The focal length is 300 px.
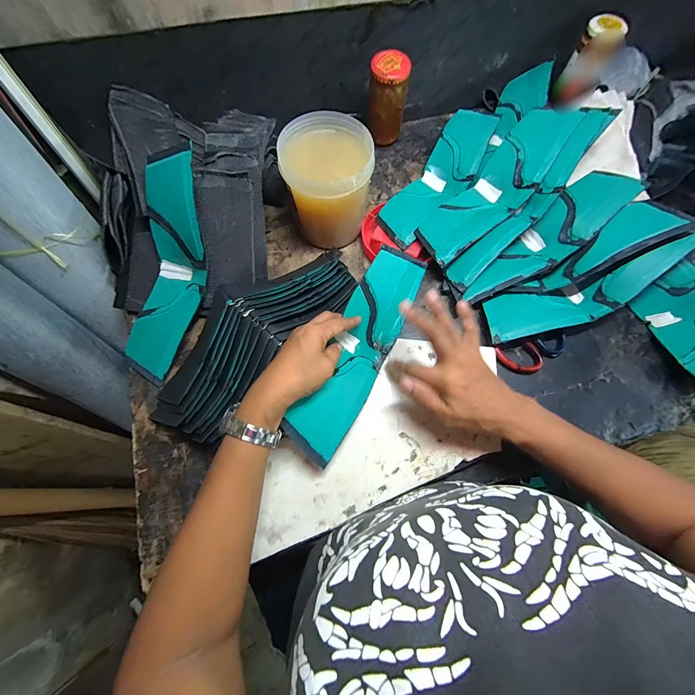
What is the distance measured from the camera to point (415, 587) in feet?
0.61

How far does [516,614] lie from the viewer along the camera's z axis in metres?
0.17

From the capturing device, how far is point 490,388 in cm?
30.7

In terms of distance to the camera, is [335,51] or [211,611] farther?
[335,51]

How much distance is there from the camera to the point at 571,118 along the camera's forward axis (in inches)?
17.56

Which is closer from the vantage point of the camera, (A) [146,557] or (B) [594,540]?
(B) [594,540]

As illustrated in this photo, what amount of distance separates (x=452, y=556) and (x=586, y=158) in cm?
64.3

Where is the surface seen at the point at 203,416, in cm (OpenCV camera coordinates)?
(-16.4, 7.9, 33.7)

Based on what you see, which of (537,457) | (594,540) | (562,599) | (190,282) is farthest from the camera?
(190,282)

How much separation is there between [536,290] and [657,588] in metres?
0.35

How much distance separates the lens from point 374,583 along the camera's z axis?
19.3 centimetres

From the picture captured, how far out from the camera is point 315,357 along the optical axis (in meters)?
0.30

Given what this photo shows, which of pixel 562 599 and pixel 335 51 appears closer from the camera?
pixel 562 599

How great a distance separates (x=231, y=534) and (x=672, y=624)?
0.935 feet

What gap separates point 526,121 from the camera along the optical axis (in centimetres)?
46.0

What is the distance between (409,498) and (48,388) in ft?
1.82

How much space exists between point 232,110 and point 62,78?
23.2 cm

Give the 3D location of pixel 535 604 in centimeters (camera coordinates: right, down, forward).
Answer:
(10.9, 14.9, 17.2)

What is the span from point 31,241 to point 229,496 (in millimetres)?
384

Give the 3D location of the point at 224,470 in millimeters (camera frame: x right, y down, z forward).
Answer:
(-106, 105, 256)

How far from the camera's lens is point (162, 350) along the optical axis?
403mm

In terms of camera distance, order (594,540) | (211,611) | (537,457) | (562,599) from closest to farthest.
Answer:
(562,599), (594,540), (211,611), (537,457)

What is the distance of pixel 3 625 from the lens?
24.24 inches
